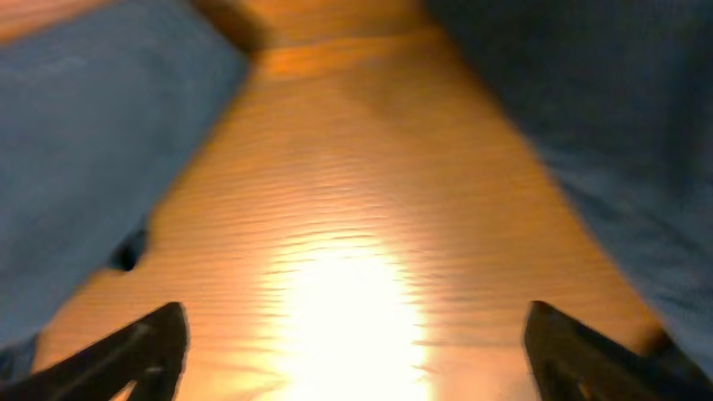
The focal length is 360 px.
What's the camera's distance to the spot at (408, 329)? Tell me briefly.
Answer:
Seen from the camera, the spot at (408, 329) lies at a depth of 21.2 centimetres.
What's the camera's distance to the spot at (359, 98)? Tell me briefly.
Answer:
Seen from the camera, the spot at (359, 98) lies at a depth of 19.6 centimetres.
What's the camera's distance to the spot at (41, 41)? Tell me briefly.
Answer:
Seen from the camera, the spot at (41, 41) lies at a depth of 22.5 centimetres.
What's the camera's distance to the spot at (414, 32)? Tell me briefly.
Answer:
Seen from the camera, the spot at (414, 32) lies at a depth of 18.5 centimetres.
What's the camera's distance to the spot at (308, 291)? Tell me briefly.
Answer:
Seen from the camera, the spot at (308, 291) lies at a depth of 22.0 centimetres.
